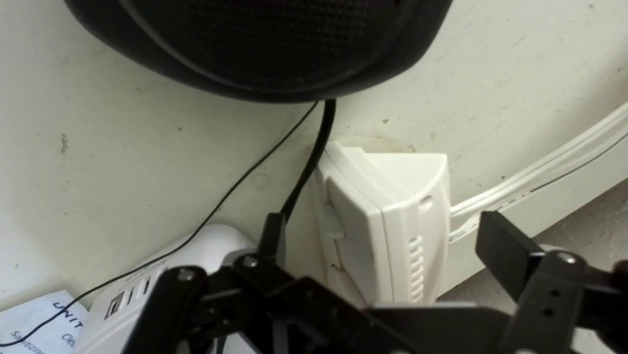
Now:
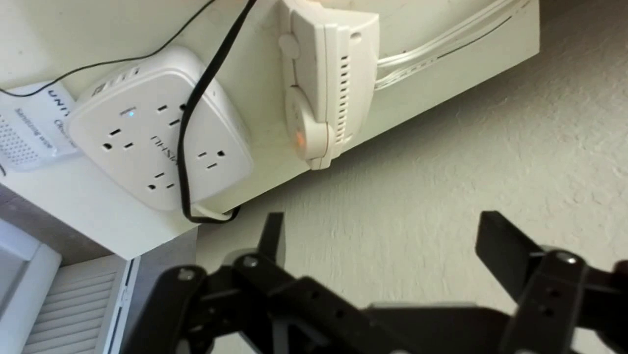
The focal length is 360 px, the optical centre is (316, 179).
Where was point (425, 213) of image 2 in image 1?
out of view
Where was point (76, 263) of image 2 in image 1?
out of view
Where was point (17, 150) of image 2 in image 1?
out of view
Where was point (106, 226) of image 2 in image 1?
out of view
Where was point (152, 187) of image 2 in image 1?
out of view
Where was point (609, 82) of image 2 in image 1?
out of view
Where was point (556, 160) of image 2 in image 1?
out of view
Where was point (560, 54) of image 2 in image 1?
out of view
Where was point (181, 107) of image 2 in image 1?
hidden
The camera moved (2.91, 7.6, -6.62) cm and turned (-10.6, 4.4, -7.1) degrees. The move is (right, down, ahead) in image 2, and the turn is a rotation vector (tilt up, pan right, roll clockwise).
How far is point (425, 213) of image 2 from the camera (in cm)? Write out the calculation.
In image 1: out of view, so can't triangulate
Estimated depth ≈ 31.7 cm
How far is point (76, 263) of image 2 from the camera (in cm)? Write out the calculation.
In image 1: out of view, so can't triangulate
Estimated depth ≈ 129.9 cm
